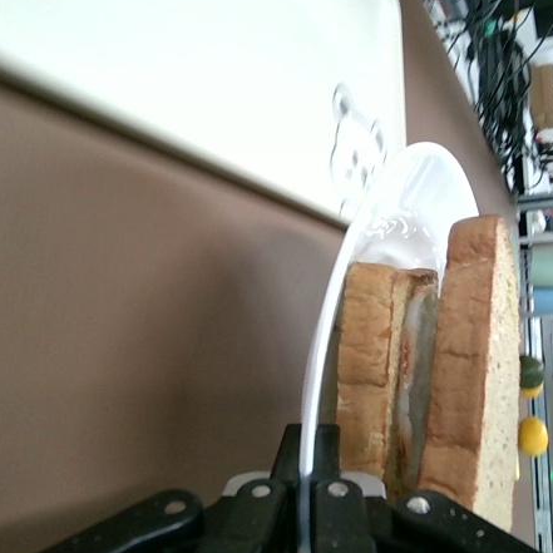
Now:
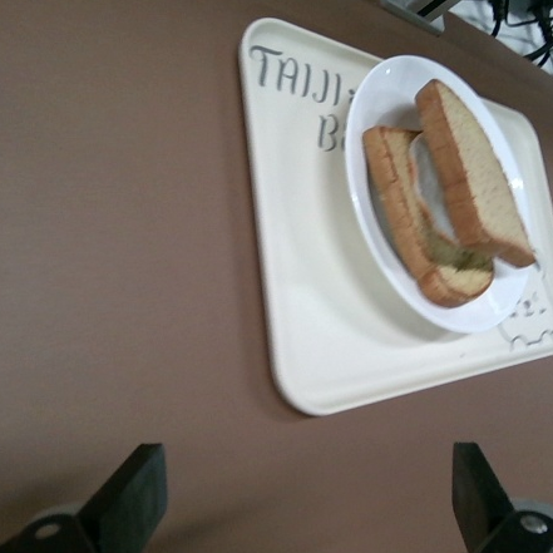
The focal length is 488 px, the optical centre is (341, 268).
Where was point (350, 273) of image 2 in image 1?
out of view
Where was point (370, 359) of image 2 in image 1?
[133, 63]
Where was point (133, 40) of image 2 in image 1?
out of view
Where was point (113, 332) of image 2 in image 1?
out of view
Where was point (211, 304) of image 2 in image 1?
out of view
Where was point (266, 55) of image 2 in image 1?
out of view
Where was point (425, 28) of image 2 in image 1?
out of view
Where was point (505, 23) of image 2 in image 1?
out of view
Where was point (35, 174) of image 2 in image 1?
out of view
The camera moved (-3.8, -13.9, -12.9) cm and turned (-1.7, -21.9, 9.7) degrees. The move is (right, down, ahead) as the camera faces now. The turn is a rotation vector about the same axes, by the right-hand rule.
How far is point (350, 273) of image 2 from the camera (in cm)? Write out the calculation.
Same point in image 1: out of view, so can't triangulate
Estimated depth ≈ 33.6 cm
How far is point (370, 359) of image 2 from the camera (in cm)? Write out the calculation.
Same point in image 1: (133, 63)
Lens distortion: small
Corrected for the turn = (133, 63) rotated by (1.7, 21.9, -9.7) degrees = (300, 85)
Parallax in y = 85 − 359 = -274 px
Pixels from centre = 85 − 268 = -183 px
Depth = (focal length × move down − pixels from centre × move ahead) / parallax = (488 × (-13.9) − (-183) × (-12.9)) / (-274) = (-6783.2 − 2360.7) / (-274) = -9143.9 / (-274) = 33.4 cm
